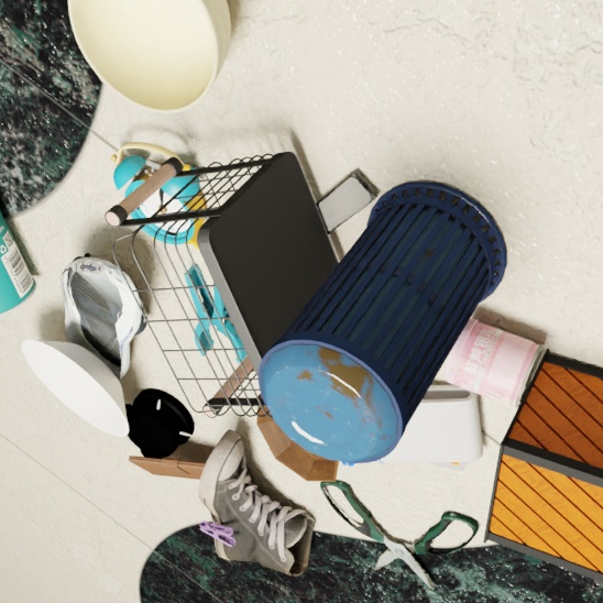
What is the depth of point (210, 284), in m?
0.908
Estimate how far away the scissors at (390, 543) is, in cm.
124.2
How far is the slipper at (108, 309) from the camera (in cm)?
120.2
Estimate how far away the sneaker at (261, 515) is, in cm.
128.9
